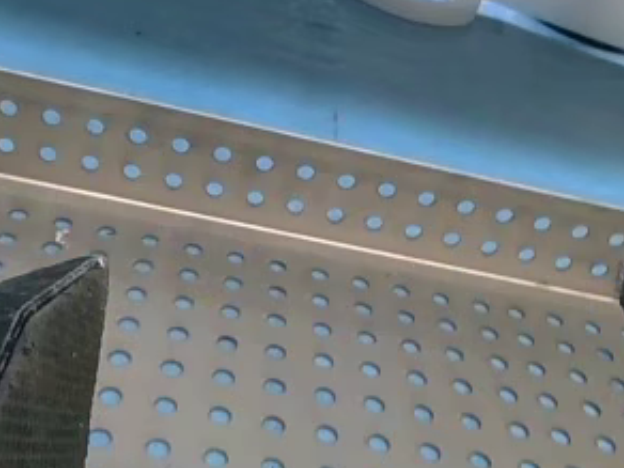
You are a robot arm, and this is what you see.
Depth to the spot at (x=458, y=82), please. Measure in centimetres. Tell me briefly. The depth is 47.3 cm.
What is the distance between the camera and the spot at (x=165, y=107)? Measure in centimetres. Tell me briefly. That's 28.3 cm.
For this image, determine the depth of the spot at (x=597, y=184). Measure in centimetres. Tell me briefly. Looks like 41.2 cm.
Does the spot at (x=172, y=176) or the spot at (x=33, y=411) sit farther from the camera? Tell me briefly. Probably the spot at (x=172, y=176).
